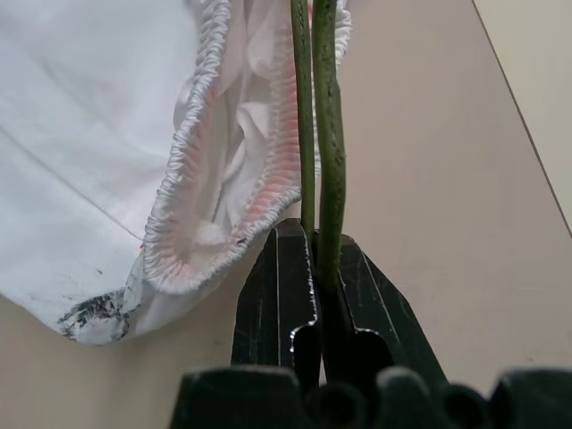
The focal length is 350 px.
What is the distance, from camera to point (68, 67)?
0.471 ft

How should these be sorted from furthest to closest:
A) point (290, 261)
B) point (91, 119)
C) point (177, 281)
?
point (91, 119), point (177, 281), point (290, 261)

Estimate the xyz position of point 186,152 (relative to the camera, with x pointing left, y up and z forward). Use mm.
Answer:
(27, 17, 98)

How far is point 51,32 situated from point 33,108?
3.4cm

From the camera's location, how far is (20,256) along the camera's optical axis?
12.6cm

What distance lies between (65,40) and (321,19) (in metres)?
0.133

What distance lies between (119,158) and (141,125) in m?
0.018

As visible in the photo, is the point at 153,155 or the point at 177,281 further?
the point at 153,155

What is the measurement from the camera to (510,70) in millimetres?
239

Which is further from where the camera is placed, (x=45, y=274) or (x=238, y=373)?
(x=45, y=274)

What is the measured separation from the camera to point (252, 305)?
0.064 meters

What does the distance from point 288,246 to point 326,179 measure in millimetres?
20

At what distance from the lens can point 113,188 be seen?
0.458ft

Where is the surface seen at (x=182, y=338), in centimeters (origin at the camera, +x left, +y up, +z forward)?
(3.8, -4.7, 13.3)

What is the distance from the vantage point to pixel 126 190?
0.462ft

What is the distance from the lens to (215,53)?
10.4cm

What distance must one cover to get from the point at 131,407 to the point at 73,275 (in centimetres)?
5.3

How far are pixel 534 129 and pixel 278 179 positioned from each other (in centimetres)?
21.6

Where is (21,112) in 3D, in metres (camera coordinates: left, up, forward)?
(0.100, 0.039, 0.134)

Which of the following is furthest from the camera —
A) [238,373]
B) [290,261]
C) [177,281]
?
[177,281]

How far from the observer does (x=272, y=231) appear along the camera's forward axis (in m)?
0.082

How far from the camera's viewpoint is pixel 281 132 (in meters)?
0.112
